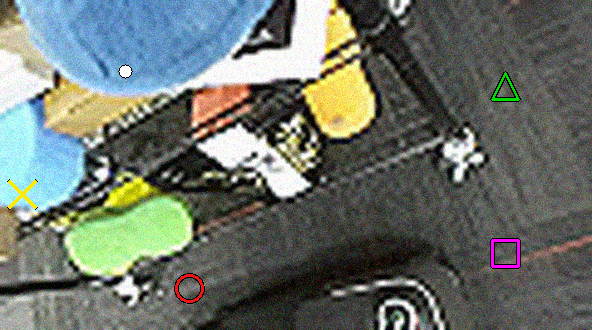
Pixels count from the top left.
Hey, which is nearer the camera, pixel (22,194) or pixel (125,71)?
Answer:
Pixel (125,71)
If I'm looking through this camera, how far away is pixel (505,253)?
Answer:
About 77.0 centimeters
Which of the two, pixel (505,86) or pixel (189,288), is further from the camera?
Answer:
Pixel (189,288)
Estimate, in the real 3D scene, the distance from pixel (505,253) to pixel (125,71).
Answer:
About 74.6 centimeters
